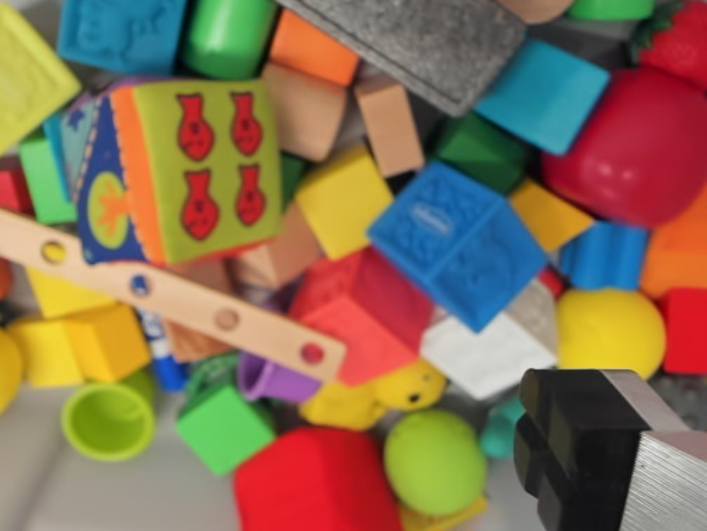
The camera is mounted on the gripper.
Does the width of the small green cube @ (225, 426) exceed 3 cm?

Yes.

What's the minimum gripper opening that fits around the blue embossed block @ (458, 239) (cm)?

7.6 cm.

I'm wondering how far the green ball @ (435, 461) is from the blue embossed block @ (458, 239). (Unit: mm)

165 mm.

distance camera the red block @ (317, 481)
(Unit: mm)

411 mm.

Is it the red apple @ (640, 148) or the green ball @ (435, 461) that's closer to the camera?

The red apple.

